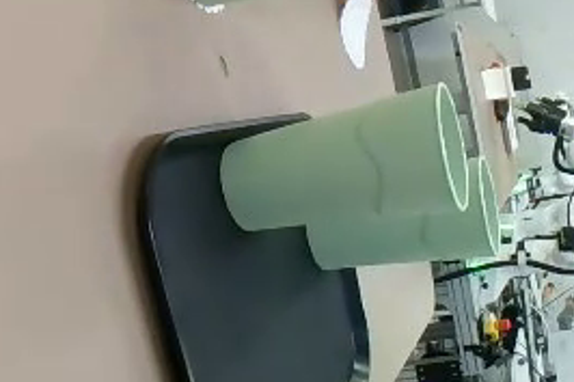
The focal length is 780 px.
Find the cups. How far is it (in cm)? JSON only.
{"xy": [342, 171], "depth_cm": 49.4}
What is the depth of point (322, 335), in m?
0.677
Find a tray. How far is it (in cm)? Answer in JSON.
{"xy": [257, 365], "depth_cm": 55.0}
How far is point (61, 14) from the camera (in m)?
0.373
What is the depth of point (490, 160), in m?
2.447
